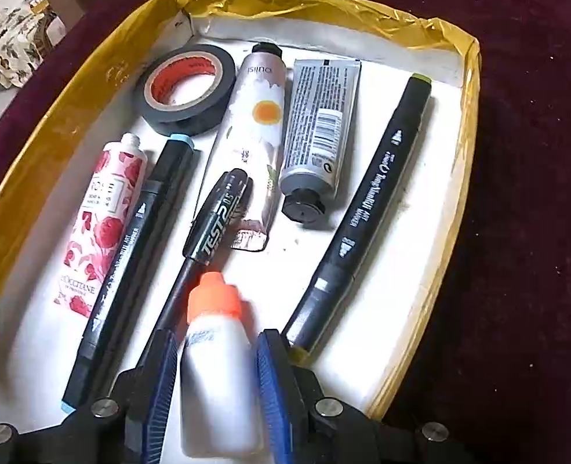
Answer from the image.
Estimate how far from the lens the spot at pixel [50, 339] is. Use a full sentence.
Measured from the camera, the spot at pixel [50, 339] is 5.7 inches away.
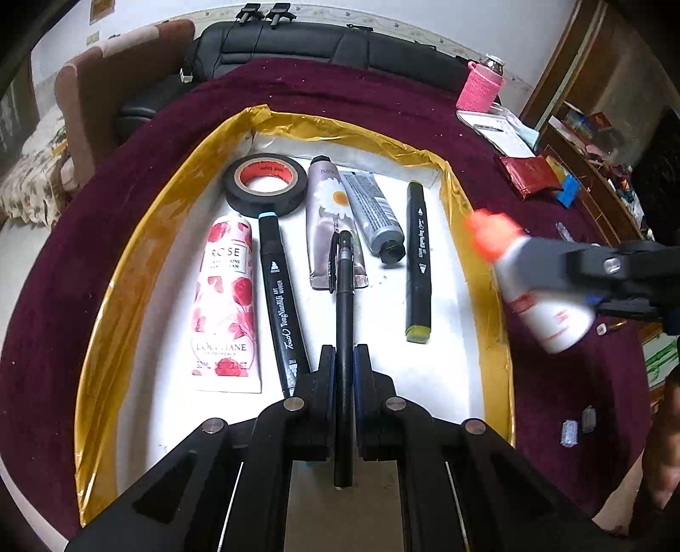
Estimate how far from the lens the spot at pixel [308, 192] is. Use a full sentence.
Measured from the camera, the spot at pixel [308, 192] is 6.9 inches away.
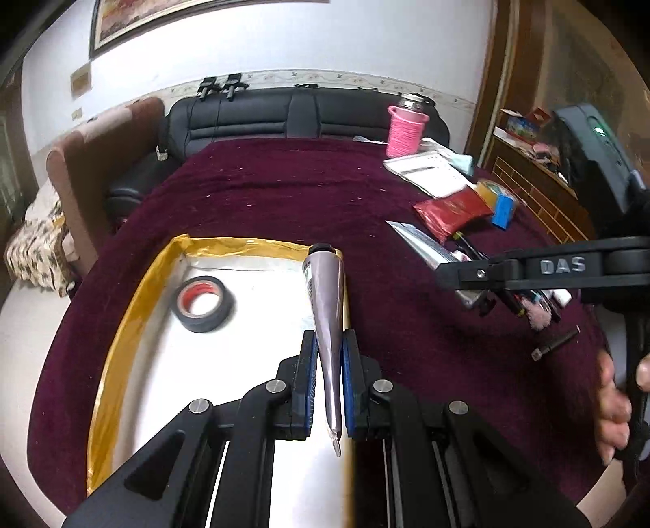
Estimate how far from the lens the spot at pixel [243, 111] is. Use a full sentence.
Measured from the camera, the spot at pixel [243, 111] is 45.3 inches away.
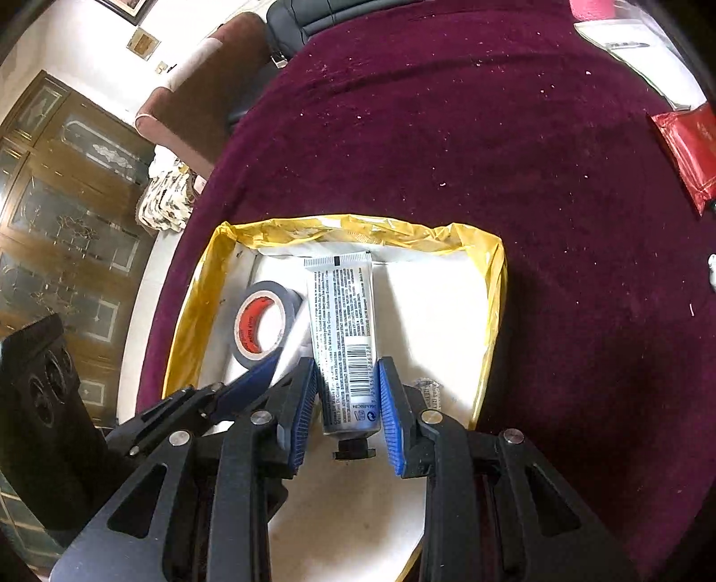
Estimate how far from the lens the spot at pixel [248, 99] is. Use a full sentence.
Measured from the camera, the spot at pixel [248, 99] is 38.1 inches away.
